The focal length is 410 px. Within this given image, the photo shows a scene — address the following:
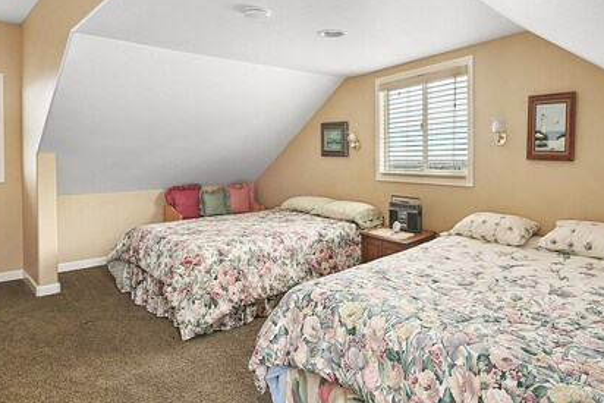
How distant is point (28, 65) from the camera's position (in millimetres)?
4091

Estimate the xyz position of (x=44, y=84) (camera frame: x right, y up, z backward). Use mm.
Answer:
(-2249, 1031, -3602)

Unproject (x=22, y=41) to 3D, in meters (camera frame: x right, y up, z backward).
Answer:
(-2.92, 1.68, -4.30)

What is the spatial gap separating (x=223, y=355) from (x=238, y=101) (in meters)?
2.61

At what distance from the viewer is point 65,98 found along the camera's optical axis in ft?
11.4

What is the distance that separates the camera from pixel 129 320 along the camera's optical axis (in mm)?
3501

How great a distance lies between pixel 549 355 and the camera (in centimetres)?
134

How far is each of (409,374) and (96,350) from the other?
2394 millimetres

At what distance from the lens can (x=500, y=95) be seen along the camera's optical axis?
3183 millimetres

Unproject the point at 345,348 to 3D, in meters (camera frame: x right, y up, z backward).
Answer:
(0.19, -0.62, -1.76)

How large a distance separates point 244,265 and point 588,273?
2.33 meters

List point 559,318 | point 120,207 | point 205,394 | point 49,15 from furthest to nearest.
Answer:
point 120,207, point 49,15, point 205,394, point 559,318

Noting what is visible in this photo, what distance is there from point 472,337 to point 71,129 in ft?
12.6

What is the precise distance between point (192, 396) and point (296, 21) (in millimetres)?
2472

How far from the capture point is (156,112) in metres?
4.10

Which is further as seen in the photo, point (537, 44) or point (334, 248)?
point (334, 248)

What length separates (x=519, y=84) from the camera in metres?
3.06

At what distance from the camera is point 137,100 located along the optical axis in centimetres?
384

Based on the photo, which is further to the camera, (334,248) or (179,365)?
(334,248)

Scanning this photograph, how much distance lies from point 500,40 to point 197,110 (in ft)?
9.58

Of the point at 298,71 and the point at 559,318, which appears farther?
the point at 298,71

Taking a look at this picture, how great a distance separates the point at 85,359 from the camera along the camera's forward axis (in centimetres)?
285

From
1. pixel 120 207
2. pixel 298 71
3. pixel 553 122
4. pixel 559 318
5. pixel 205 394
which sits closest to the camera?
pixel 559 318
